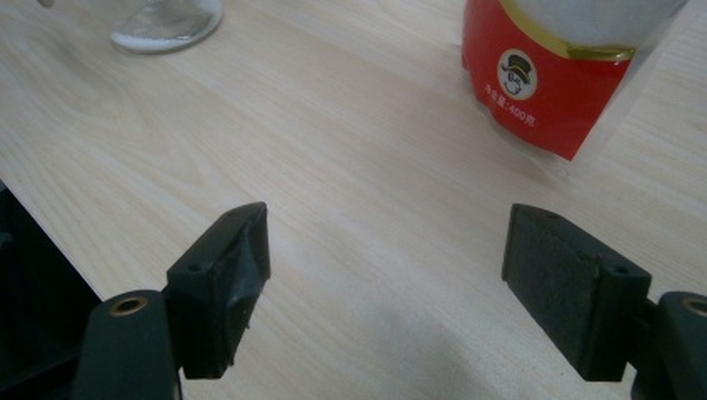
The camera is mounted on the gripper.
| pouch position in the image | (552, 75) |
